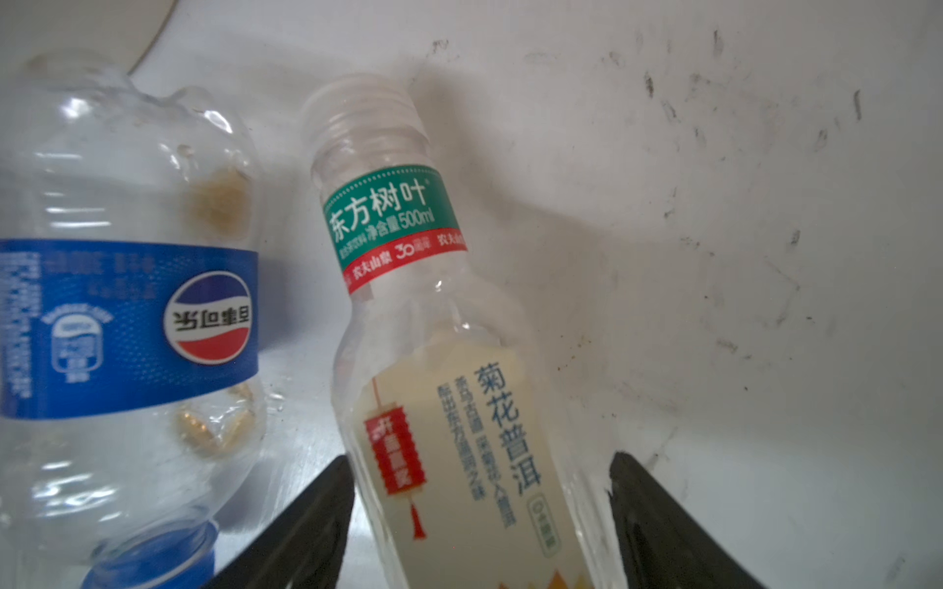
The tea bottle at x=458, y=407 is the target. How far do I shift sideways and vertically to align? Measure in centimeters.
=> 0.5 left, 3.1 up
